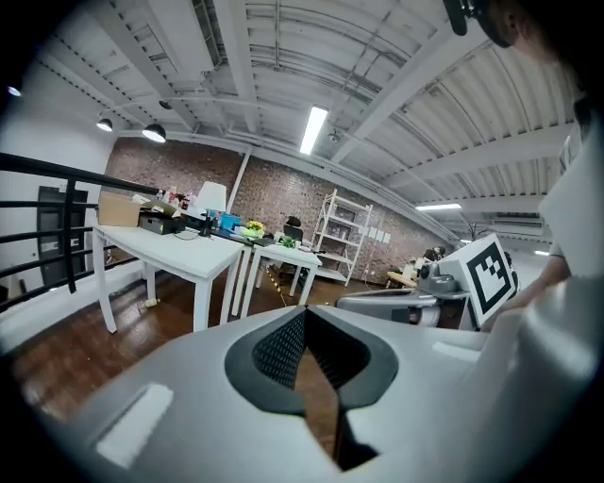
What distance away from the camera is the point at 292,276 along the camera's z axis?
275.8cm

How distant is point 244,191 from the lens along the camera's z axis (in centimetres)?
323.4

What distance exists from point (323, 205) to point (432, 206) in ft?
8.79

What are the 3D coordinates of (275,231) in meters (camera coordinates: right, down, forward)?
(-0.667, -0.124, 3.467)

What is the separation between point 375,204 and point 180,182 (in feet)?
17.71

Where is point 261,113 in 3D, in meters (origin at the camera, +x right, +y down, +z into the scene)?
(-0.823, -2.517, 2.323)

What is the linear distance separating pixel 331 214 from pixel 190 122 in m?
4.29

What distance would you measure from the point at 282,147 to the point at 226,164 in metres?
1.45

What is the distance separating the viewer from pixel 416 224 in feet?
13.97

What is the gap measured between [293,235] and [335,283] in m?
1.63

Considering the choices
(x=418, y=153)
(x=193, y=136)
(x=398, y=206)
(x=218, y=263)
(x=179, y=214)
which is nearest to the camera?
(x=218, y=263)

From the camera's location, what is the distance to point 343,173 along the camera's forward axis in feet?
11.01

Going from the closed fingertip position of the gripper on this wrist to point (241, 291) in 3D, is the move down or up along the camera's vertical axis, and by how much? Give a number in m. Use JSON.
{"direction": "down", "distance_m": 0.447}

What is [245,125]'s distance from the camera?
2795mm

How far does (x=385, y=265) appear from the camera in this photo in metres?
4.16

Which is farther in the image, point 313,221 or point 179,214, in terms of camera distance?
point 313,221

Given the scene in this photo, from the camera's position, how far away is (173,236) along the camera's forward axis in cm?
63.7

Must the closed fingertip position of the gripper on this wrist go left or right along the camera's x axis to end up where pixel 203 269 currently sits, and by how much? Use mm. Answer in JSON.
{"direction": "left", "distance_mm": 363}

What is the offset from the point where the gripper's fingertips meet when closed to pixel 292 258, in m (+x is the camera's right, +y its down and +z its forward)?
(-0.095, 0.139, 1.101)

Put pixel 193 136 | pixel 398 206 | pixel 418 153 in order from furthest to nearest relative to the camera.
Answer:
pixel 398 206
pixel 193 136
pixel 418 153

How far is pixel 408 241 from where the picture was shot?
4.25 meters

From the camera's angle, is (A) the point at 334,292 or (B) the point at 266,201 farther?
(B) the point at 266,201

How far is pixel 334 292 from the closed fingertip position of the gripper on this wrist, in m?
2.86

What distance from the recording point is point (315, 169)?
3.46 metres

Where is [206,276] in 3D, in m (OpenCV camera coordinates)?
(-0.340, 0.143, 0.441)

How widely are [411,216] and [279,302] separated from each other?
4939 mm

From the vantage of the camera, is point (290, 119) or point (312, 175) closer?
point (290, 119)
